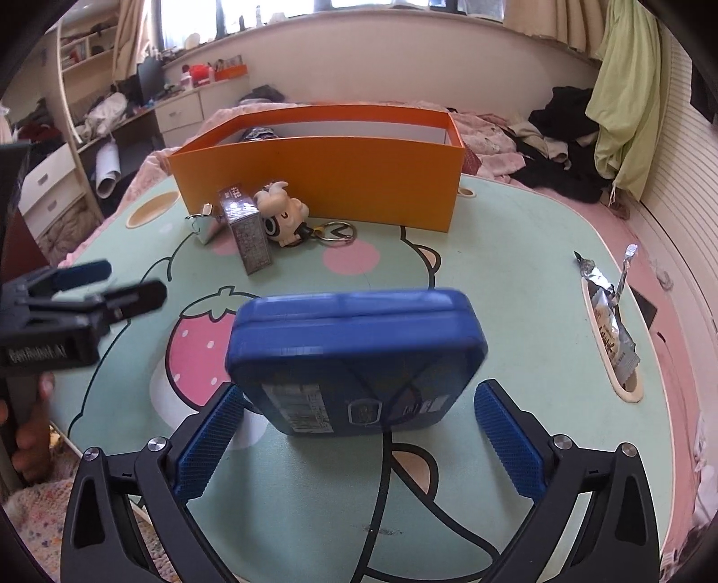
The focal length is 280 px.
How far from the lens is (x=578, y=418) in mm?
102

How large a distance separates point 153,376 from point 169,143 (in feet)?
5.282

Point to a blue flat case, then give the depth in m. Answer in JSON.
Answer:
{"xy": [354, 358], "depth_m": 0.062}

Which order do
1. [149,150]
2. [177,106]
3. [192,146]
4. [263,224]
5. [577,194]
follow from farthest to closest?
[149,150], [177,106], [577,194], [192,146], [263,224]

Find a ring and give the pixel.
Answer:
(337, 232)

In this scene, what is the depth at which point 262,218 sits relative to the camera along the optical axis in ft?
0.547

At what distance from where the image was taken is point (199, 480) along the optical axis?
6.5 cm

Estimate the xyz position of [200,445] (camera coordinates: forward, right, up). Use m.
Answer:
(0.071, -0.050, -0.044)

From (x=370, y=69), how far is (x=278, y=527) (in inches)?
60.89

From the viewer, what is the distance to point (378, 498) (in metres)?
0.090

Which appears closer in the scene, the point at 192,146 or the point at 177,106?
the point at 192,146

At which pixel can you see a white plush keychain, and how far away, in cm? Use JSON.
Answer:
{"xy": [282, 215], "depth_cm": 16.8}

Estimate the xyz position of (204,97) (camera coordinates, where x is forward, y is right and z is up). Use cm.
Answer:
(89.9, -73.5, 100.7)

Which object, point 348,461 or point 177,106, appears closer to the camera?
point 348,461

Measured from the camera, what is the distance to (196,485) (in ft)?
0.207

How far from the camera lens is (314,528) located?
82mm

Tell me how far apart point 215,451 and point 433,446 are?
86 millimetres

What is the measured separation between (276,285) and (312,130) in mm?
205

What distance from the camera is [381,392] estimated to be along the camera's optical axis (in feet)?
0.246

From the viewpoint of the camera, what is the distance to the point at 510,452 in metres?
0.075
